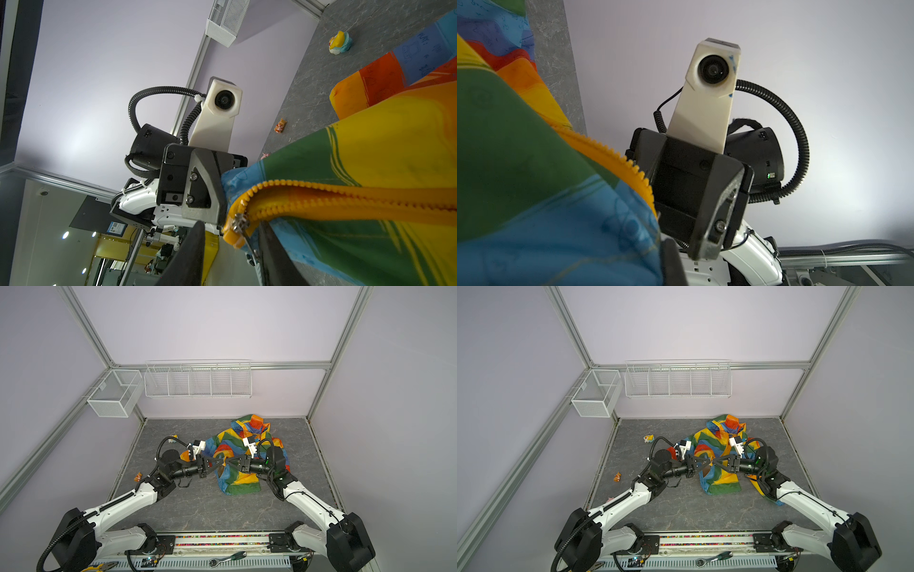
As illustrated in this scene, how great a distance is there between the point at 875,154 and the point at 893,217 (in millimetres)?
200

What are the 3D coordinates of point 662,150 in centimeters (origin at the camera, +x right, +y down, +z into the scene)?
(-1.7, 0.4, 16.6)

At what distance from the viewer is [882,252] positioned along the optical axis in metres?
0.78

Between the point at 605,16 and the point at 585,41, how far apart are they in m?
0.09

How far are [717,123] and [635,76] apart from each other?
546mm

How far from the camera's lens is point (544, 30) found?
0.46 meters

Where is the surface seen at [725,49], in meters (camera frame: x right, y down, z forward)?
(0.025, -0.057, 0.154)

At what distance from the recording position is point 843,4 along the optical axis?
0.65 metres

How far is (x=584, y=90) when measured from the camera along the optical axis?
66.2 centimetres

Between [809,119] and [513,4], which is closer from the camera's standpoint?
[513,4]

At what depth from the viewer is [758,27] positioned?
65.7cm

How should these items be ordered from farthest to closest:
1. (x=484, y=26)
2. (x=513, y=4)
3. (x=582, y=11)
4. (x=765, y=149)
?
(x=582, y=11) → (x=513, y=4) → (x=484, y=26) → (x=765, y=149)

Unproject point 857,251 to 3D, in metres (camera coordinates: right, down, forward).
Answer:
(0.483, 0.286, 0.778)

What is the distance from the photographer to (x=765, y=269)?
1.340 ft

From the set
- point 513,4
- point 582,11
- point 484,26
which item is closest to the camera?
point 484,26

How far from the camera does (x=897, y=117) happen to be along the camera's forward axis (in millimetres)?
739

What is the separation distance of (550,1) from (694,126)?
21.56 inches

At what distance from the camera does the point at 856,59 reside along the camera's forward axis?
27.26 inches

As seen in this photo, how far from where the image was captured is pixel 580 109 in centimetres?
61.1

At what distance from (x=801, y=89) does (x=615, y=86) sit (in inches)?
20.96

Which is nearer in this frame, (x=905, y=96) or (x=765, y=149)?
(x=765, y=149)

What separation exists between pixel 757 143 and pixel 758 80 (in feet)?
1.64

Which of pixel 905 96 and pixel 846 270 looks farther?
pixel 846 270
